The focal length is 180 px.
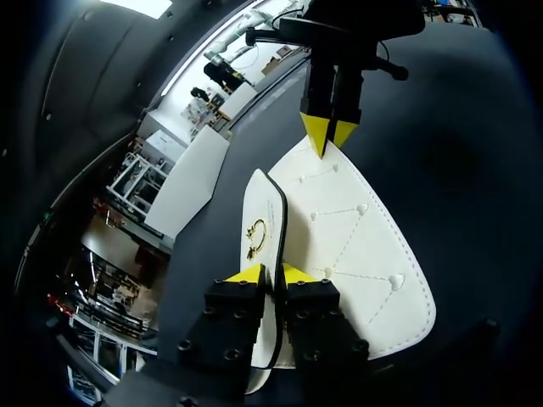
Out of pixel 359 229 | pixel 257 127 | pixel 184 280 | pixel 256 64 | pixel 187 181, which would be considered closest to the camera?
pixel 359 229

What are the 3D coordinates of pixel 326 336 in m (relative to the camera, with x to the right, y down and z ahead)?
(0.021, 0.052, 0.053)

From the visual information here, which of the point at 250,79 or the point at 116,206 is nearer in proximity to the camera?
the point at 116,206

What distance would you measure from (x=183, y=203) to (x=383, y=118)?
0.563 metres

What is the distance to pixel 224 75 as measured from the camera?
135.33 inches

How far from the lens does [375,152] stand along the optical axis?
177mm

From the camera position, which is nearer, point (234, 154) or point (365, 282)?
point (365, 282)

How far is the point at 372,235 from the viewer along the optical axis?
0.283ft

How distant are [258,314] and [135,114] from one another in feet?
21.572

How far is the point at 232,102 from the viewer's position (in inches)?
54.77

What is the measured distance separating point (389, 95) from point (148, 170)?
4.461 m

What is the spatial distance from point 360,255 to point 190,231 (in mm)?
530

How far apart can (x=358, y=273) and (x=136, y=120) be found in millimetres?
6584

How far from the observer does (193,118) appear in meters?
4.934

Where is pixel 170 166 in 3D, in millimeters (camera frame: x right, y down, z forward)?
(-2635, -932, 4099)

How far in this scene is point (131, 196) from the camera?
2.669m

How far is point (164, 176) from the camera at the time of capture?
3.685 m

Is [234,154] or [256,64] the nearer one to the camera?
[234,154]

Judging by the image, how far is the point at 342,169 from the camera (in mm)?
128

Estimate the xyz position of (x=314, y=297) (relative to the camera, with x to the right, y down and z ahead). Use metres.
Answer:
(0.020, 0.044, 0.073)

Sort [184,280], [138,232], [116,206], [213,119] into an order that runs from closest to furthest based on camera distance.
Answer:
[184,280], [116,206], [138,232], [213,119]

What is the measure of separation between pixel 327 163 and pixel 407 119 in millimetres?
140

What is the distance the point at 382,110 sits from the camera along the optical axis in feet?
0.645
